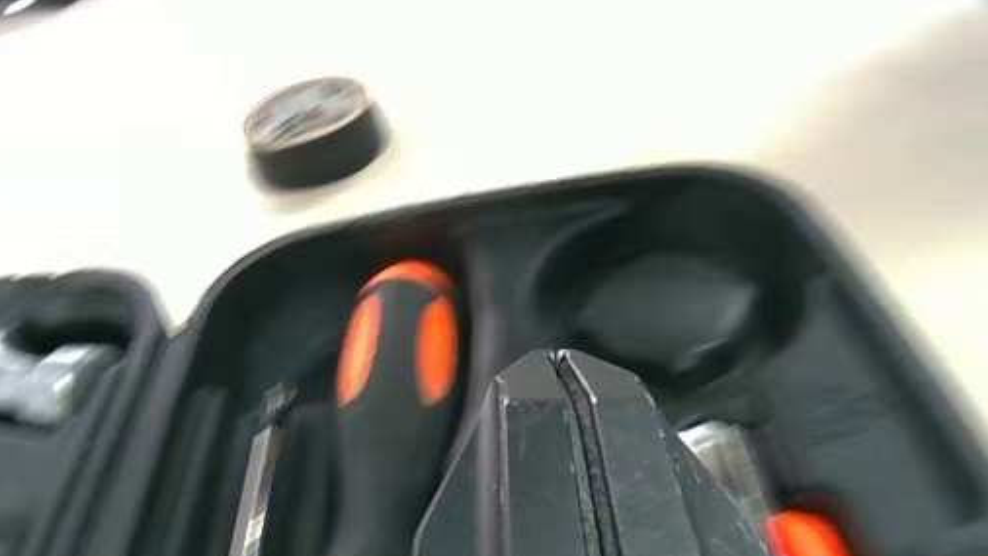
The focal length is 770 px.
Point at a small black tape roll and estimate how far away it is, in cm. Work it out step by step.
Position in the image: (313, 131)
Edge pixels: (252, 153), (376, 112)
Span in pixels = √((376 − 252)² + (153 − 112)²) = 131 px
Actual span ≈ 4.5 cm
Depth = focal length × actual span ÷ span in pixels = 770 × 4.5 ÷ 131 = 26.5 cm
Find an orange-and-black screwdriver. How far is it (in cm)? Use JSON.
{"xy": [401, 346], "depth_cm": 16.0}
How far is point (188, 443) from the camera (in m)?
0.15
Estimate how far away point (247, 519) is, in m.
0.14
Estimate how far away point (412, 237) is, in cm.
18.6
